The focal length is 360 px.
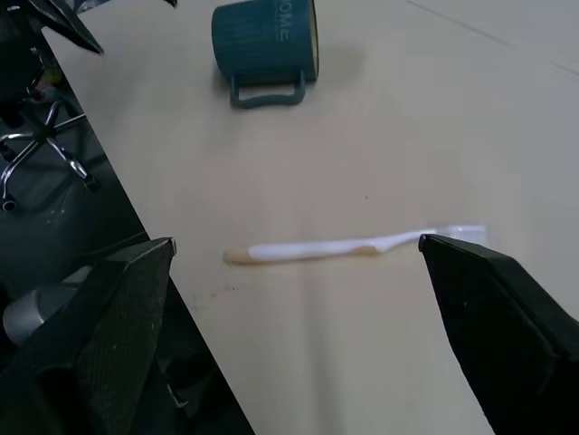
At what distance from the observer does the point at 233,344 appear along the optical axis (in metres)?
0.24

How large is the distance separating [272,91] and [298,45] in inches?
2.28

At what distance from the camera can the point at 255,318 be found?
250 millimetres

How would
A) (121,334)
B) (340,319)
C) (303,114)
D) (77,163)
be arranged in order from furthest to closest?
(77,163) > (303,114) > (340,319) > (121,334)

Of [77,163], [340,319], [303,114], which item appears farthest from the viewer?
[77,163]

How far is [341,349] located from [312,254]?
0.07 metres

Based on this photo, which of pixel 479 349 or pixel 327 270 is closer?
pixel 479 349

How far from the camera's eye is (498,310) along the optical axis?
68 millimetres

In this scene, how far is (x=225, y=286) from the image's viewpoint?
267 millimetres

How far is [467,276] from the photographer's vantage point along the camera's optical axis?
0.08 meters

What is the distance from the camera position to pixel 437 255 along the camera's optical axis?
94 millimetres

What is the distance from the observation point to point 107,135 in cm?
38.2

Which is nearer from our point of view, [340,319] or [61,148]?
[340,319]

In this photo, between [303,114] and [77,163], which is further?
[77,163]

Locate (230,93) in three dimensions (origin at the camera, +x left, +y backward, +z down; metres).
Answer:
(0.060, -0.391, -0.136)

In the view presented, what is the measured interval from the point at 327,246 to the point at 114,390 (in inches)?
8.34

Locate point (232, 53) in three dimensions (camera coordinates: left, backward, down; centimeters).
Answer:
(5.1, -34.1, -15.7)

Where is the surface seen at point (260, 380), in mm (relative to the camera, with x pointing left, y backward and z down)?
(15, -224, 102)

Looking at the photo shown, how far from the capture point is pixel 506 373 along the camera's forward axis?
0.07 meters

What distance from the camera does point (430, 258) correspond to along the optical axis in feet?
0.32

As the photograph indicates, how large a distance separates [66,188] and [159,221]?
117.1 cm

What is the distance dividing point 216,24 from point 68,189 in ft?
3.81

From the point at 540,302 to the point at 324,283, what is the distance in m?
0.20
